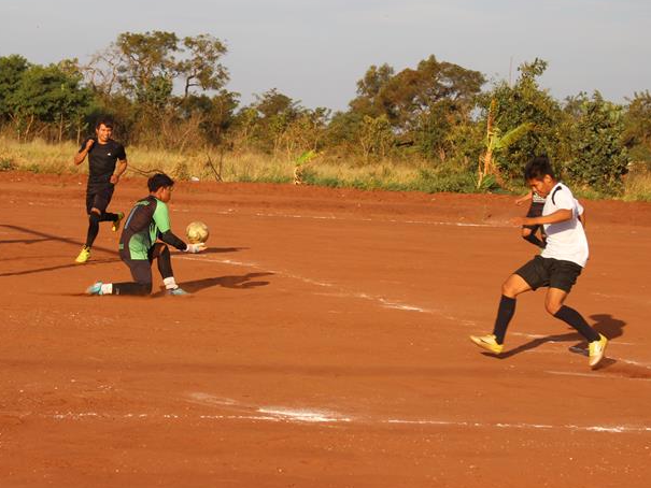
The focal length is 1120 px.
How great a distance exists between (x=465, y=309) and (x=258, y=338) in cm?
376

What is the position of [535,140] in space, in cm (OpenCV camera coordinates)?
(621, -308, 3332)

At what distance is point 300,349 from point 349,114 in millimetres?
50767

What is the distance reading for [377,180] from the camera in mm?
31594

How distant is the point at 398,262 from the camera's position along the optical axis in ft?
58.2

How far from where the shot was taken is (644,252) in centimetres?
2193

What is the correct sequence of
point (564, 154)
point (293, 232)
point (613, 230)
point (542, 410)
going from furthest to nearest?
1. point (564, 154)
2. point (613, 230)
3. point (293, 232)
4. point (542, 410)

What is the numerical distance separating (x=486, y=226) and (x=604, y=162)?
10424 millimetres

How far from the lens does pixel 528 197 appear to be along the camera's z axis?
1196 cm

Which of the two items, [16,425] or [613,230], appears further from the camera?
[613,230]

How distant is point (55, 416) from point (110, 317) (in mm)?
3869

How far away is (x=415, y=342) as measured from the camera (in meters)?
11.0

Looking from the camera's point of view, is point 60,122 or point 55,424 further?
point 60,122

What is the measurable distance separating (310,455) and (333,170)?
2599cm

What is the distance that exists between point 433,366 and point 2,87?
118 feet

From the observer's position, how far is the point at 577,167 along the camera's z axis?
1372 inches

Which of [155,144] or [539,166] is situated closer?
[539,166]

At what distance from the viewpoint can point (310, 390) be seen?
856 cm

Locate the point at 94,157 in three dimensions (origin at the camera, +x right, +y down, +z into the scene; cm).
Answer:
(-315, -118, 1509)

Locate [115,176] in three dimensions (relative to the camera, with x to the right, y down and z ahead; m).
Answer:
(-2.83, -0.91, 15.00)

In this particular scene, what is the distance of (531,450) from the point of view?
7.23 m

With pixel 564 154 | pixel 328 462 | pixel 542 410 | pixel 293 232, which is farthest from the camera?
pixel 564 154

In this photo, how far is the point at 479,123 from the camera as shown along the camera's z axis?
33.7m
